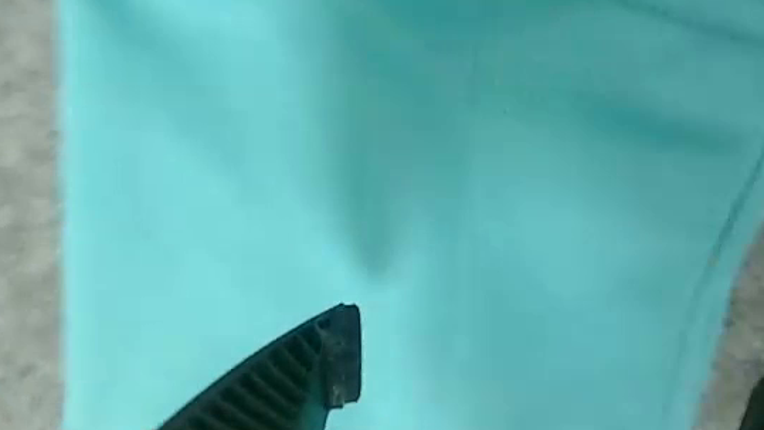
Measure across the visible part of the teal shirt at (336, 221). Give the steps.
True size ≈ 16.9 cm
Endpoints: (64, 221), (760, 221)
Size in pixels = 760 - 64 = 696 px
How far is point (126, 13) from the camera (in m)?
0.147
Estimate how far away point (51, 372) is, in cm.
18.0
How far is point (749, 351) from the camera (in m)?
0.158
